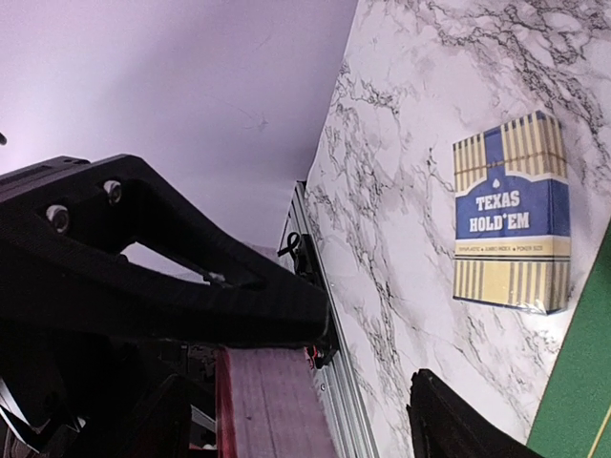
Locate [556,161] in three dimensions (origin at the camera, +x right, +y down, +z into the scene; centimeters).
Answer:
(11.5, -2.9, 11.3)

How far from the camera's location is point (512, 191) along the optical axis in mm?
132

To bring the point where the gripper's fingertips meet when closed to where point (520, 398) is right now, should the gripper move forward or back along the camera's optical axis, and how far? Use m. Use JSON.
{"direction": "forward", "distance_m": 0.034}

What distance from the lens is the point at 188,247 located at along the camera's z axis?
8.4 centimetres

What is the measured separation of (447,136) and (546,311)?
0.139 metres

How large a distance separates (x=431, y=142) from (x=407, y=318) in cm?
13.5

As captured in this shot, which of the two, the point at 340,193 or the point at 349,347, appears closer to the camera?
the point at 349,347

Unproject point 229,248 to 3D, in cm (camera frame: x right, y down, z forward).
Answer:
(-1.7, 0.5, 8.1)

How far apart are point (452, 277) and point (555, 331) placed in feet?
0.277

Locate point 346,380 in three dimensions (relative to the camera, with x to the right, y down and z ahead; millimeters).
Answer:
(53, 170, 335)

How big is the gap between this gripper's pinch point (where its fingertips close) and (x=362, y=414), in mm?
248

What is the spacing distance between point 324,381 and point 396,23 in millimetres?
418

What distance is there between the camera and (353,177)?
35.7cm

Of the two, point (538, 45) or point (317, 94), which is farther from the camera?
point (317, 94)

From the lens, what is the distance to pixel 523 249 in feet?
0.405

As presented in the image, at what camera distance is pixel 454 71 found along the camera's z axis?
0.639 ft

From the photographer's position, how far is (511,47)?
144 mm

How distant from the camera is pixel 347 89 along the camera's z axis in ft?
1.248

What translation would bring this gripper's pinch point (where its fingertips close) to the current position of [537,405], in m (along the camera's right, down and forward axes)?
(0.117, 0.036, 0.023)

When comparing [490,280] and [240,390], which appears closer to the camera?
[240,390]

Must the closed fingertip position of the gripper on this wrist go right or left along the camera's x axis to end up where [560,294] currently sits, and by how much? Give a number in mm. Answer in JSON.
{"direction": "right", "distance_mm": 114}

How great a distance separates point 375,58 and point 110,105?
0.396 metres

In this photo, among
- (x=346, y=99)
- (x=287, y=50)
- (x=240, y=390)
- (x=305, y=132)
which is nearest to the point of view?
(x=240, y=390)

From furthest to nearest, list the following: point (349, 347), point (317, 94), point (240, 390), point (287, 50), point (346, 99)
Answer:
point (317, 94), point (287, 50), point (346, 99), point (349, 347), point (240, 390)

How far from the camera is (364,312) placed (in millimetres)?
311

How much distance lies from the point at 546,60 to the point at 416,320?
19.3 centimetres

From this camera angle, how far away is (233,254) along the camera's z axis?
0.262 ft
